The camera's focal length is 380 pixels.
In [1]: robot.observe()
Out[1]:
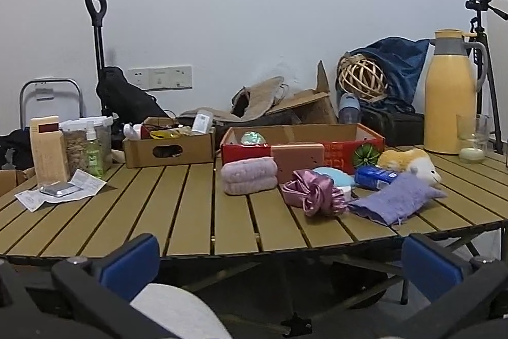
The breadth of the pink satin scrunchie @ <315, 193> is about 2 inches.
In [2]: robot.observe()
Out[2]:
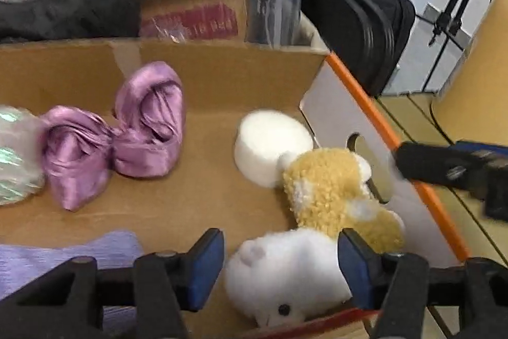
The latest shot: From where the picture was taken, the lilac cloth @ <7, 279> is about 5 inches away.
